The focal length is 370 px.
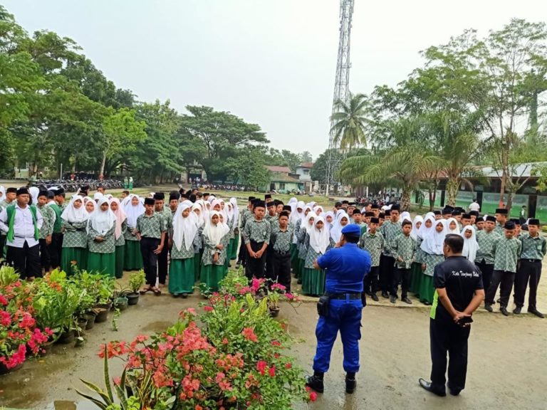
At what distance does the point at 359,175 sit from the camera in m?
19.5

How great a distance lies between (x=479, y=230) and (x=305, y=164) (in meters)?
64.6

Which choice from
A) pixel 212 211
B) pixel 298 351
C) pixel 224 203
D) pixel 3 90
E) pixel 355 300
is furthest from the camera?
pixel 3 90

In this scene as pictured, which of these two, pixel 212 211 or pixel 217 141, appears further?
pixel 217 141

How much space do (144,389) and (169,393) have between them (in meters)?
0.17

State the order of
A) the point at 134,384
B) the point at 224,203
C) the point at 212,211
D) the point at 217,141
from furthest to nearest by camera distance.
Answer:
the point at 217,141, the point at 224,203, the point at 212,211, the point at 134,384

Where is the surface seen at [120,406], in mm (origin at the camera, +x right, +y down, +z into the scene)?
(-982, 1293, 2406)

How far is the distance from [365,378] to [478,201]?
23.5 meters

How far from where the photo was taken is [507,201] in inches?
798

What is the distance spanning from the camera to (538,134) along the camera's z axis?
57.6ft

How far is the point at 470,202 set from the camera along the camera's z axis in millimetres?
24078

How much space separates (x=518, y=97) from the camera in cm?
1755

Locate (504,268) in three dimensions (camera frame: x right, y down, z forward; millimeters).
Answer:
(3702, 1021, 5996)

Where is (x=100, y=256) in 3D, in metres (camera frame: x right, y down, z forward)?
(-2.85, 0.85, 6.15)

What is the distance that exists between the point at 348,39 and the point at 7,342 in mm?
42109

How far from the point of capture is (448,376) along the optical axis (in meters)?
3.63

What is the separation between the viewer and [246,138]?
48.6 m

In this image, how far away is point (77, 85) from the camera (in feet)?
71.8

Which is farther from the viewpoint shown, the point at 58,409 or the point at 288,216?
the point at 288,216

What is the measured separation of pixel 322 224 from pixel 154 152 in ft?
112

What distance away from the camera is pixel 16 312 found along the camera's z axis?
11.1ft

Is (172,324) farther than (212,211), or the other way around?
(212,211)

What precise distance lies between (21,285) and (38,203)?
2658mm
